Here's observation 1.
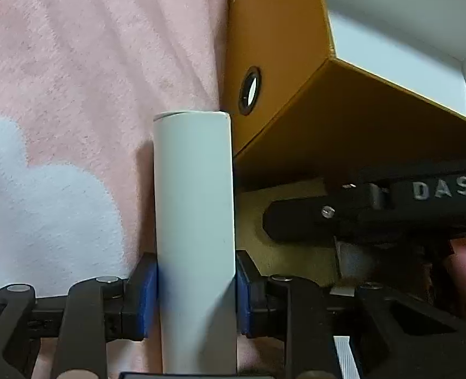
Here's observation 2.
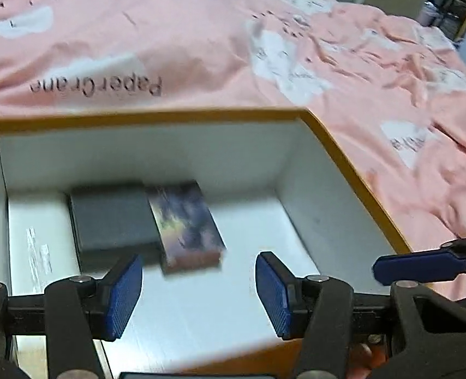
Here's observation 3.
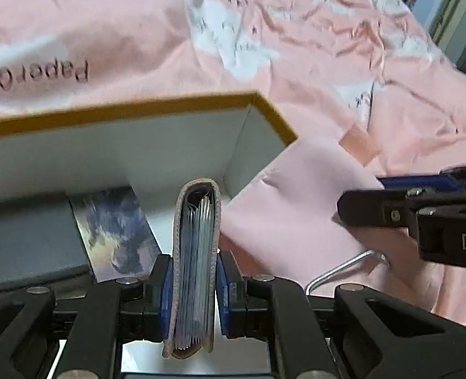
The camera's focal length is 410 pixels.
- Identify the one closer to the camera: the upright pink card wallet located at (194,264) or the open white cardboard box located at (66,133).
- the upright pink card wallet
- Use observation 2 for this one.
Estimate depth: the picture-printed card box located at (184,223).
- approx. 379 mm
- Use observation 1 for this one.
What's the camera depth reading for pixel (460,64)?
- approx. 411 mm
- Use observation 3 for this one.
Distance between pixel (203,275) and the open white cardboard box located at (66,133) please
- approx. 183 mm
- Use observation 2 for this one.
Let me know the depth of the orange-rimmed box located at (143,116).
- approx. 329 mm
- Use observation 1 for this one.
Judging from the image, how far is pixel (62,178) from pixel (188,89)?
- approx. 96 mm
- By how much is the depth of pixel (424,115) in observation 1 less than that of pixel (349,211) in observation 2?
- 193 mm
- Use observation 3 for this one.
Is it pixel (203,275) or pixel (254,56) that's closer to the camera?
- pixel (203,275)
